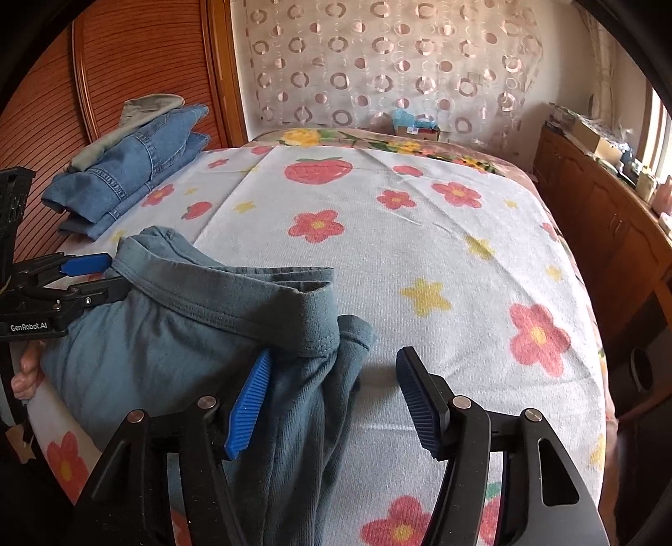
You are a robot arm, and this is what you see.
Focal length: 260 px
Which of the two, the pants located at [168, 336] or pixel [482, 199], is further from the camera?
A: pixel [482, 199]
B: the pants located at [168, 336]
A

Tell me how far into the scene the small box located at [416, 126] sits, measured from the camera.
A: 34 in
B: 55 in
B

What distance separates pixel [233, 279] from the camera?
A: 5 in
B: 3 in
A

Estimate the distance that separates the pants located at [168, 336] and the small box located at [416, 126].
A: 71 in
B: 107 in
A

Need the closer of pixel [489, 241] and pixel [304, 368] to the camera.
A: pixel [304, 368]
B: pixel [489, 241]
A

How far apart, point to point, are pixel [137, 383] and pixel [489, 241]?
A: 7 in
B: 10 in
B

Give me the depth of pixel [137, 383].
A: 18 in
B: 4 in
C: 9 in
B

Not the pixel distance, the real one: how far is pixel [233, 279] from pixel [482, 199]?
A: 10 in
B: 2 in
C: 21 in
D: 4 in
A

